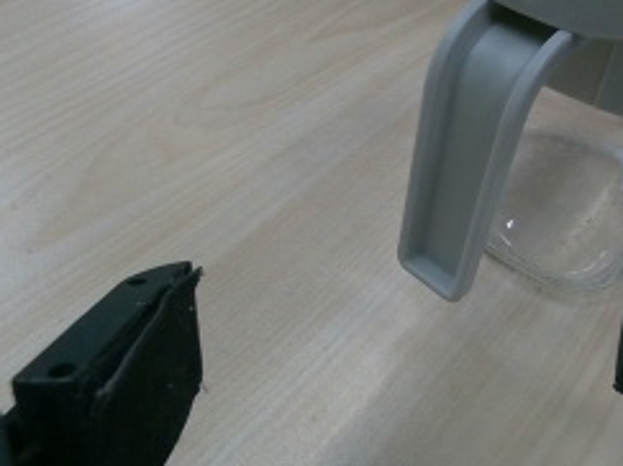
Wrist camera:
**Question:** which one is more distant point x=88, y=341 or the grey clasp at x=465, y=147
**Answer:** grey clasp at x=465, y=147

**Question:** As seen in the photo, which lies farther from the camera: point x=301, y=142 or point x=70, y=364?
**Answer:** point x=301, y=142

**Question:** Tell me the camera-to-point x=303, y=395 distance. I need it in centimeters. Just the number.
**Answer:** 15.8

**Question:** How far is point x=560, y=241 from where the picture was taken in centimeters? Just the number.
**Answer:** 18.6

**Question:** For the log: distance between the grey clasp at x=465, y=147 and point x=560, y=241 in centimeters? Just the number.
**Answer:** 8.5

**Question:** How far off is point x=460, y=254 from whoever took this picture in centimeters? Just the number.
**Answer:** 13.9

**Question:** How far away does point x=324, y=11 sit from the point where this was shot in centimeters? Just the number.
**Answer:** 30.0

